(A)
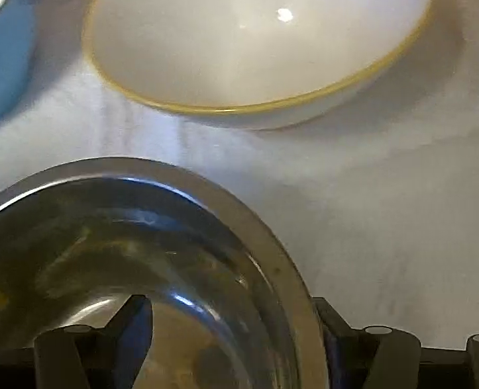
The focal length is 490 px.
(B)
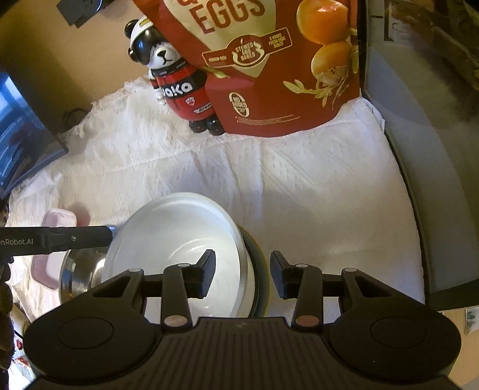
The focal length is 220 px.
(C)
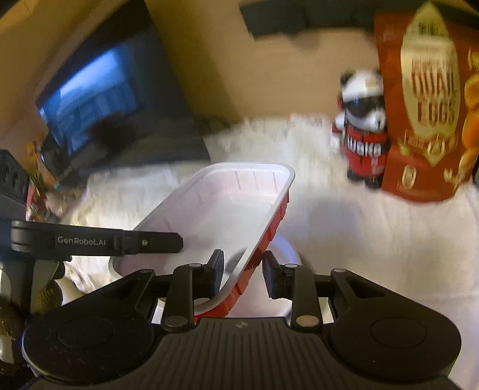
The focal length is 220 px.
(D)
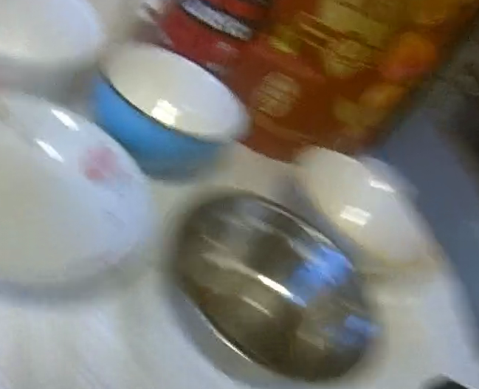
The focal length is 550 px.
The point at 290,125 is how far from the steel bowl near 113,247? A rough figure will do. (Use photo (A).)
0.10 m

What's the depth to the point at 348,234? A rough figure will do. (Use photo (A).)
0.18 m

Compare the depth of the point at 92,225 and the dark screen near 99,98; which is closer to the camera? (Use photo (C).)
the dark screen near 99,98

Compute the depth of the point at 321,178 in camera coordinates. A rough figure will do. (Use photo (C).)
0.47 m

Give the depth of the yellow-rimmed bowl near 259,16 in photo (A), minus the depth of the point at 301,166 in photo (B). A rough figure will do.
-0.05 m

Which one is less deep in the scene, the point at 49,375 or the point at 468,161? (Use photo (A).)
the point at 49,375

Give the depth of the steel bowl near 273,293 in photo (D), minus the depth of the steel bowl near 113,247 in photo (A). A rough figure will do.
0.27 m

